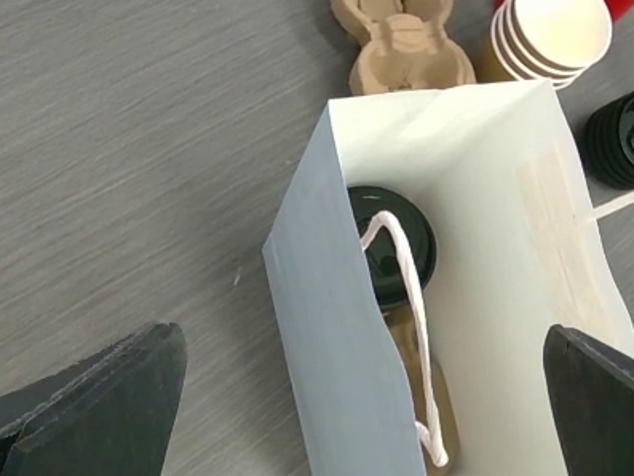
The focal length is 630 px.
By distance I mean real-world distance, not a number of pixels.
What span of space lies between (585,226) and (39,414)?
25.7cm

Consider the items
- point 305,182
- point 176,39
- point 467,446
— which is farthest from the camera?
point 176,39

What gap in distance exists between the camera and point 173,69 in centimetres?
54.6

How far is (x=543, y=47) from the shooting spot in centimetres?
47.7

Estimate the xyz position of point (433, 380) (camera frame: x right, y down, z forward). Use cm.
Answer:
(8.9, 11.0, 47.2)

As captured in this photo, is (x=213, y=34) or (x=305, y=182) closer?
(x=305, y=182)

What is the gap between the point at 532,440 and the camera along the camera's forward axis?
361mm

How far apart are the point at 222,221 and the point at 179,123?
9.0 cm

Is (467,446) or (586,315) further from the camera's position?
(467,446)

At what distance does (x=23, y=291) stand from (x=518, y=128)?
1.204ft

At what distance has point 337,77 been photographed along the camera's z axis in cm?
57.8

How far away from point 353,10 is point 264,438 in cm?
35.2

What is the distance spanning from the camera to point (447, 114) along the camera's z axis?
31.2 cm

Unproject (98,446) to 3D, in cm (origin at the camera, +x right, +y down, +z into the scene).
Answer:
(-3.6, 3.4, 10.5)

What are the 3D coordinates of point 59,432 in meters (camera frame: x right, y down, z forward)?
(-0.037, 0.028, 0.092)

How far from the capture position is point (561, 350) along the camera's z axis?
133mm

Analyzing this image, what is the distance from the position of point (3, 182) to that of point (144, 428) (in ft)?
1.397

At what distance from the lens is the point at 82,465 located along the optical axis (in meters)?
0.099

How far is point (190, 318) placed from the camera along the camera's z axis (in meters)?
0.495

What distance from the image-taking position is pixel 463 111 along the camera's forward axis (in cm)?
31.1

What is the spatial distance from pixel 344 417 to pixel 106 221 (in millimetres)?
260

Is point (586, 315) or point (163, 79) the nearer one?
point (586, 315)

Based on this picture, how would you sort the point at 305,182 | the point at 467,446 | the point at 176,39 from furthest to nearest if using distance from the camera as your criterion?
the point at 176,39 > the point at 467,446 > the point at 305,182
